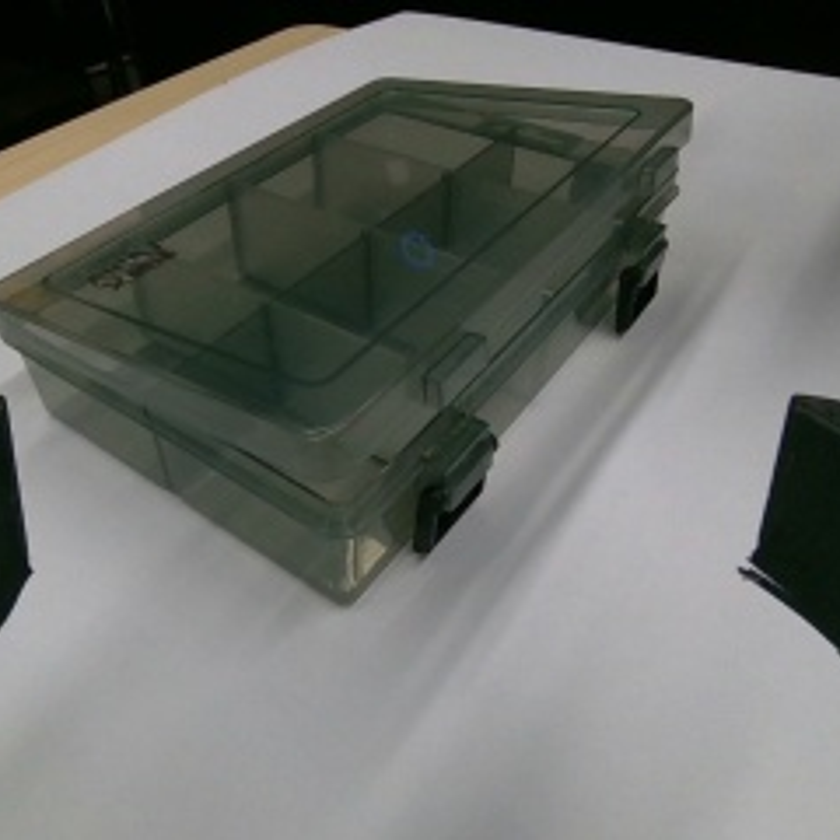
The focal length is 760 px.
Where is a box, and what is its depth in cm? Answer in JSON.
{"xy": [295, 337], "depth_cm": 21.0}
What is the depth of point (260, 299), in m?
0.218
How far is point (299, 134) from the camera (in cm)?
29.3
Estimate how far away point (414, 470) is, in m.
0.177
